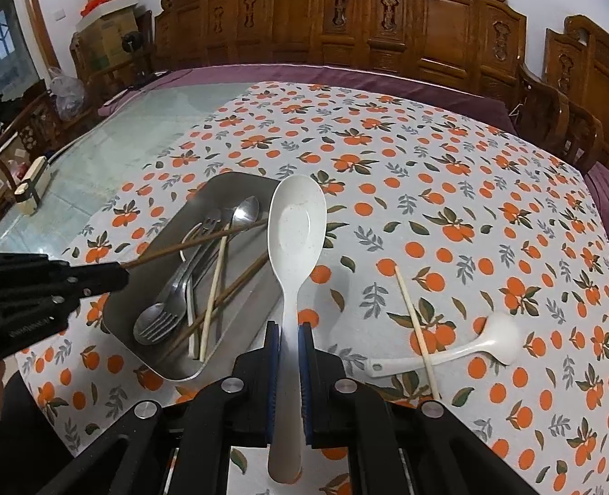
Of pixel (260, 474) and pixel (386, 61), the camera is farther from pixel (386, 61).
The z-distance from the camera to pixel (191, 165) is forty-one centimetres.
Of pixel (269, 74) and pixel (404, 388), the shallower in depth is pixel (404, 388).
